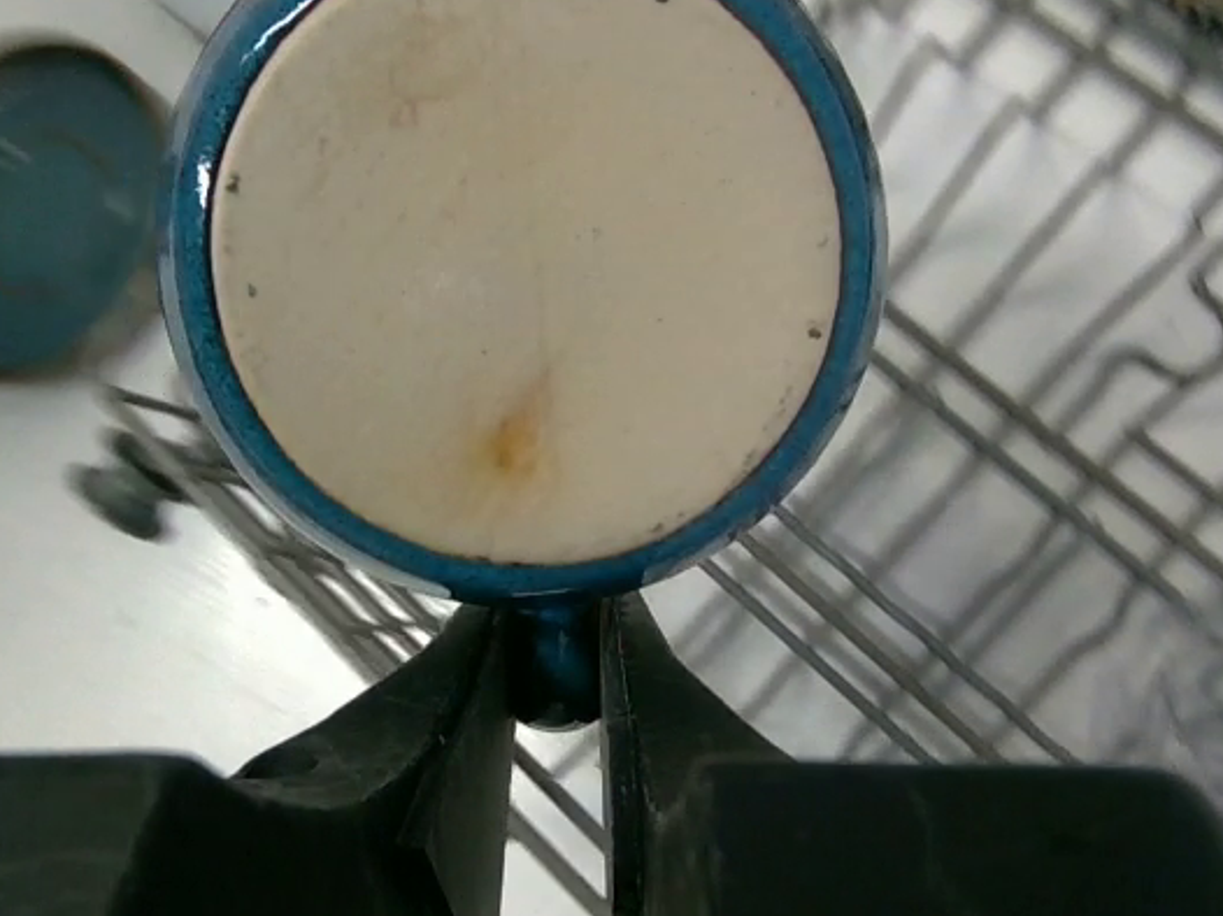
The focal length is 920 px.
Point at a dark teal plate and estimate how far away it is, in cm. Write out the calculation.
Pixel: (24, 201)
Edge pixels: (4, 376), (36, 47)
Span in pixels = sqrt((36 - 4)^2 + (376 - 47)^2) = 331 px
Real span: about 13.4 cm
Depth = focal length * real span / span in pixels = 920 * 13.4 / 331 = 37.2 cm
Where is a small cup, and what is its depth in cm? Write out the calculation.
Pixel: (524, 205)
Edge pixels: (161, 266), (882, 266)
Span in pixels = 882 - 161 = 721 px
Real span: about 7.7 cm
Depth = focal length * real span / span in pixels = 920 * 7.7 / 721 = 9.8 cm
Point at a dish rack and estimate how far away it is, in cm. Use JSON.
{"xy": [1052, 463], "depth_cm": 27.7}
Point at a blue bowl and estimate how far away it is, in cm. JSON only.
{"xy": [184, 282], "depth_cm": 9.7}
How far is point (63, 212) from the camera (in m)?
0.360
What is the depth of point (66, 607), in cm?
34.9
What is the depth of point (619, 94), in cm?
9.3
